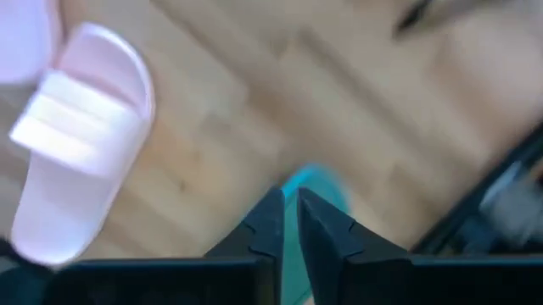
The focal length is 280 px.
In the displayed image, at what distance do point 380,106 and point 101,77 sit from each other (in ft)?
0.947

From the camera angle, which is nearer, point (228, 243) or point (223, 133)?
point (228, 243)

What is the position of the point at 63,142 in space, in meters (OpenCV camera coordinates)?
(-0.182, -0.009, 0.240)

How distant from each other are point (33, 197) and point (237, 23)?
0.905ft

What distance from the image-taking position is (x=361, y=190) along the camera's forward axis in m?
0.327

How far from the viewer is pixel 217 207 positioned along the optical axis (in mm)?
323

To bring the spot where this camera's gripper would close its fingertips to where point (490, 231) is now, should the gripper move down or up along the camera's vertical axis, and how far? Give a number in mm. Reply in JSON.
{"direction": "down", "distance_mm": 61}

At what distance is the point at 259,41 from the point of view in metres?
0.285

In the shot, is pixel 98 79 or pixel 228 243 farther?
pixel 98 79

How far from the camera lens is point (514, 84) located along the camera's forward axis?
0.308m

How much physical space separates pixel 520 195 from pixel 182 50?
40.8 centimetres

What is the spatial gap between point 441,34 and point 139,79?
1.039 ft

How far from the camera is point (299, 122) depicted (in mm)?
305

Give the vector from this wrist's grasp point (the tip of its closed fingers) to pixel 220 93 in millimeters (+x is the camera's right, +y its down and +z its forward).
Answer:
(-65, -82, 186)

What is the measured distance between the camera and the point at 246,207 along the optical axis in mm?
325

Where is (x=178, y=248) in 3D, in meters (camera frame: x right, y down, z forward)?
(-0.112, 0.116, 0.333)

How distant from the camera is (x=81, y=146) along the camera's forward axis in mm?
244

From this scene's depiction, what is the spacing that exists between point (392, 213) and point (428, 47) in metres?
0.192

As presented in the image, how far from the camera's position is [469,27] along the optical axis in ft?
0.957

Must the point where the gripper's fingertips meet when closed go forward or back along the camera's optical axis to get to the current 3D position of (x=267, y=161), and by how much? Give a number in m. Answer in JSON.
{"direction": "forward", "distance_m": 0.205}

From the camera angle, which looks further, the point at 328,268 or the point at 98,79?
the point at 98,79

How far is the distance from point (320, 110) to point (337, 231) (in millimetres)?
246

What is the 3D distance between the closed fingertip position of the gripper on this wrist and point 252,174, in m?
0.210

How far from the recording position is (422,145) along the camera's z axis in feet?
1.046

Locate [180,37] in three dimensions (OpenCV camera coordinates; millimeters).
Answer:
(-93, -118, 281)
